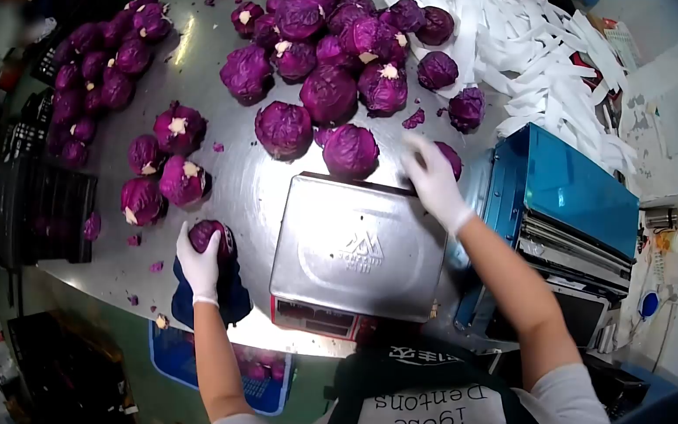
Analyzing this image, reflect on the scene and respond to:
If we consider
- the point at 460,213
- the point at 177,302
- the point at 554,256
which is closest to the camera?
the point at 460,213

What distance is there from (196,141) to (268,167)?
205 millimetres

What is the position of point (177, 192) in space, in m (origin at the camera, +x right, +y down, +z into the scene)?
(-0.338, -0.043, 0.487)

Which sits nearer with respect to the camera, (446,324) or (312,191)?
(312,191)

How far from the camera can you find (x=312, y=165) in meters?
0.59

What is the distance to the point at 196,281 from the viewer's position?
0.43m

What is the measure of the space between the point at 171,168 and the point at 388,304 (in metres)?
0.52

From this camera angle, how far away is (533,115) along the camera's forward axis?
544 millimetres

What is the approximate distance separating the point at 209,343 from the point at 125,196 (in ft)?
1.27

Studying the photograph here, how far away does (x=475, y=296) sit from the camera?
518mm

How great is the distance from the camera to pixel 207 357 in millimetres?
351

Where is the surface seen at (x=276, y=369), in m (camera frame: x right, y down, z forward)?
(-0.249, 0.635, 0.925)

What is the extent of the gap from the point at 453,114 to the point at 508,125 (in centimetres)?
15.5

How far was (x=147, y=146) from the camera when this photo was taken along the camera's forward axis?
1.655 feet

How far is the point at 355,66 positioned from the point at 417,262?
1.388 ft

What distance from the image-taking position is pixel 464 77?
0.55 m

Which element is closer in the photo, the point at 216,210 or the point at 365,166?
the point at 365,166

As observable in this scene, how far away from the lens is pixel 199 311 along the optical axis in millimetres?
414

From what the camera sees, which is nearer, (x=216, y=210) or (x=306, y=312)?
(x=306, y=312)

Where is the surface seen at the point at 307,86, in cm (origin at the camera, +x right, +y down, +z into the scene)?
(-6.3, -25.5, 49.9)

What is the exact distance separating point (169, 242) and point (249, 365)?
64.8cm

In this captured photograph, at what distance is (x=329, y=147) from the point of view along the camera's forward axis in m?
0.50

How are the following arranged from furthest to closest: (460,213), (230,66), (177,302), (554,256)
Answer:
(177,302)
(230,66)
(554,256)
(460,213)
